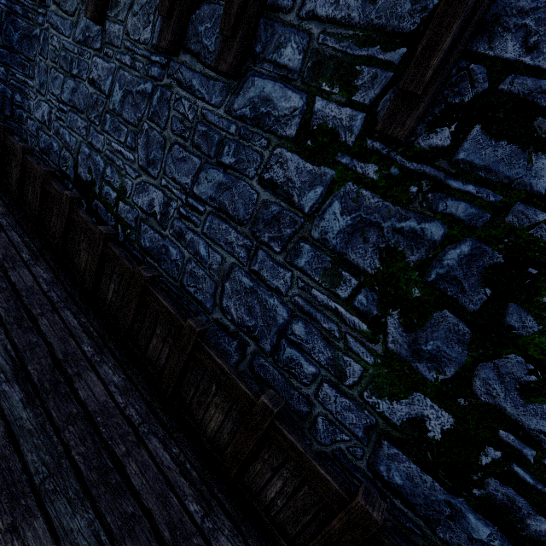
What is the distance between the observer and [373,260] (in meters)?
2.04

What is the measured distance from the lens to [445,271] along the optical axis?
181 cm

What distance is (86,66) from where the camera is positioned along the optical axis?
3.97m

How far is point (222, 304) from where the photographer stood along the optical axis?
2896 mm

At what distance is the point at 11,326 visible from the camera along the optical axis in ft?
9.66

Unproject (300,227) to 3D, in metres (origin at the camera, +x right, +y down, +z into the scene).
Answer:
(0.24, -0.39, 2.34)

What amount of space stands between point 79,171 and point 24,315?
2.40m

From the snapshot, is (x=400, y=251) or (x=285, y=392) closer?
(x=400, y=251)

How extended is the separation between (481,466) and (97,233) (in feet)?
14.1

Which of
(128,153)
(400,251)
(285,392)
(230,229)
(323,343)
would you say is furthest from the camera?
(128,153)

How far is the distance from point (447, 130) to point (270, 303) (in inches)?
72.7

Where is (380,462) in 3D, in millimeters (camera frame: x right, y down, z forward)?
(842, 1480, 2129)

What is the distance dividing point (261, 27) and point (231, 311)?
2615 millimetres

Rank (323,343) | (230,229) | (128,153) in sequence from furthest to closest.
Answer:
(128,153) > (230,229) > (323,343)

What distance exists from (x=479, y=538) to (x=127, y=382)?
3246 mm

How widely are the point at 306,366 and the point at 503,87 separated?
7.62 feet

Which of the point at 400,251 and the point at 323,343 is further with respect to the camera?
the point at 323,343

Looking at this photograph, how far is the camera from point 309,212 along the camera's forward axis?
229 centimetres

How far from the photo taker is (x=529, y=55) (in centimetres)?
152

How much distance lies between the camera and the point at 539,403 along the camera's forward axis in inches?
63.2

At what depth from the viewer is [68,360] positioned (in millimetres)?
2908

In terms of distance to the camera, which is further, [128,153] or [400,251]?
[128,153]

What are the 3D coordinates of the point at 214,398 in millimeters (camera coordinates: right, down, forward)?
(-564, 1214, 2635)
